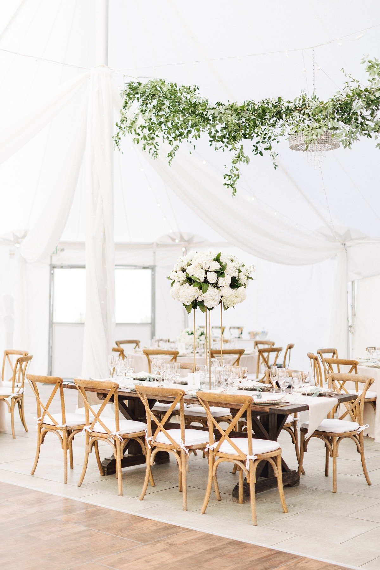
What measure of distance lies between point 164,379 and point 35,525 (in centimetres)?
168

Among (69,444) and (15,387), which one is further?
(15,387)

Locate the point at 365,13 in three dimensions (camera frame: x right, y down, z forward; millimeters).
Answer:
(1565, -2423, 5422)

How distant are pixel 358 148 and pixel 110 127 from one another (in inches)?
111

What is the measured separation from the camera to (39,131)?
6.06 m

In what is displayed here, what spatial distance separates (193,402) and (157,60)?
4737 millimetres

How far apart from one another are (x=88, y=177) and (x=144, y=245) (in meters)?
5.45

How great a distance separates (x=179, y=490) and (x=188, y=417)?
0.88 m

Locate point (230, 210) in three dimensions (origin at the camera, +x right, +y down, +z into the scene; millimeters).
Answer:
(450, -827, 6777)

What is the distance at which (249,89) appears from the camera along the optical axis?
695 centimetres

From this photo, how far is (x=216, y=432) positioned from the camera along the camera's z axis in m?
5.52

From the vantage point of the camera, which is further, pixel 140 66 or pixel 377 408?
pixel 140 66

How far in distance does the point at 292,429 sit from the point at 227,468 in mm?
1005

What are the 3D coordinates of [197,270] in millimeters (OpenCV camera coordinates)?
(59, -117, 4832)

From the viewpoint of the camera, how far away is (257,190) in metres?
8.42

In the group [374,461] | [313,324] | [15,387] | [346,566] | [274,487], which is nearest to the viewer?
[346,566]

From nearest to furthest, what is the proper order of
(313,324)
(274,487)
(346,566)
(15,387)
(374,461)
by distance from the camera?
1. (346,566)
2. (274,487)
3. (374,461)
4. (15,387)
5. (313,324)

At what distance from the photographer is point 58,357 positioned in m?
11.5

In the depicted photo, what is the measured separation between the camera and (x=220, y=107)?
4465 mm

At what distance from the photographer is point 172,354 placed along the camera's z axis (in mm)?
8109

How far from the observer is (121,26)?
732cm

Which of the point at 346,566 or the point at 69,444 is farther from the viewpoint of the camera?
the point at 69,444

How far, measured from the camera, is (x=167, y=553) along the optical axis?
3422mm
